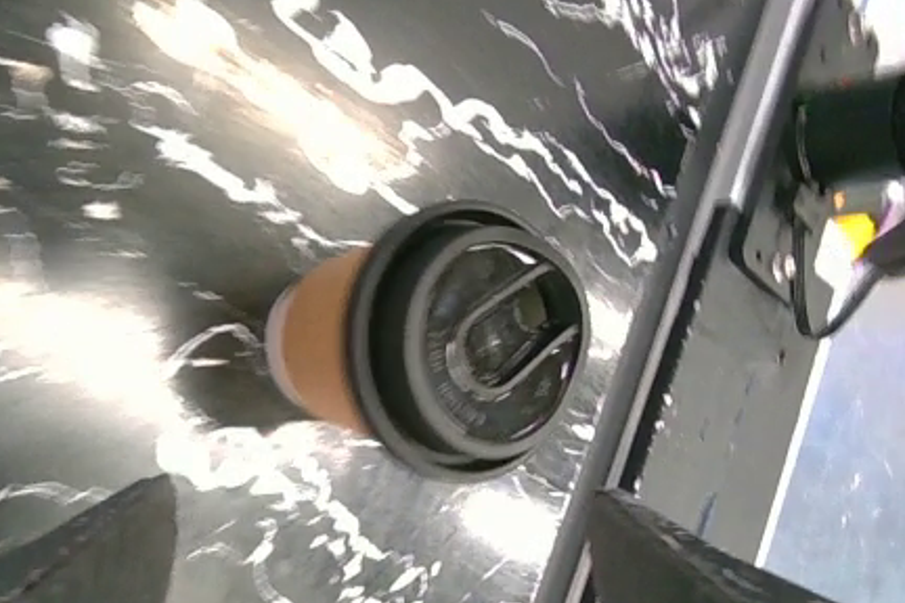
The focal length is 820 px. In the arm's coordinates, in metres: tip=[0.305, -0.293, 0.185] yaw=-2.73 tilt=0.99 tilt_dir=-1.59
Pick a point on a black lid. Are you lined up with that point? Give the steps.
Black lid: at (466, 319)
Going straight down, the gripper lands at: (132, 450)
Gap right in the image ~ 0.069 m
Gap up in the image ~ 0.042 m
Image right, in the arm's axes = (cos(yaw), sin(yaw)) = (cos(-2.73), sin(-2.73)) = (-0.916, -0.400)
Image up, in the arm's axes = (-sin(yaw), cos(yaw)) = (0.400, -0.916)
Move = gap right * image right + gap up * image up = 0.069 * (-0.916, -0.400) + 0.042 * (0.400, -0.916) = (-0.046, -0.066) m
Goal = tip + move = (0.305, -0.293) + (-0.046, -0.066) = (0.259, -0.359) m
Length of the move = sqrt((-0.046)**2 + (-0.066)**2) = 0.080 m
Lined up (within 0.02 m)? 0.080 >= 0.02, so no
